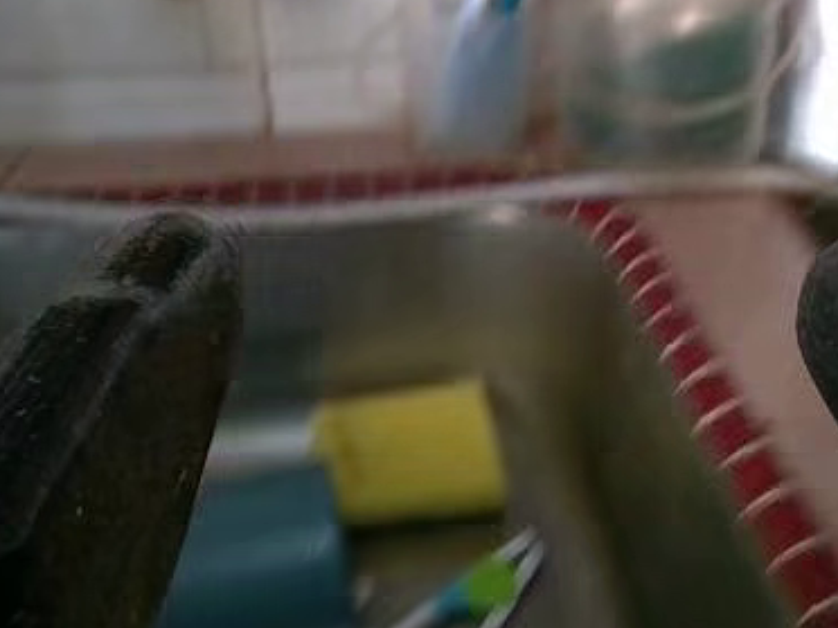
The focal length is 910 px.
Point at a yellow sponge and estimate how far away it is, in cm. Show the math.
Position in the image: (413, 453)
Endpoints: (397, 392), (418, 518)
Size in the image = √((418 − 397)² + (518 − 392)²) = 128 px
Physical size ≈ 6.6 cm
Distance from the camera = focal length × physical size / size in the image = 910 × 6.6 / 128 = 46.9 cm
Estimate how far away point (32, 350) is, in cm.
7.0
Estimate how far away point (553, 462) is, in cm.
45.4
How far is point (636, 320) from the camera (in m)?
0.360
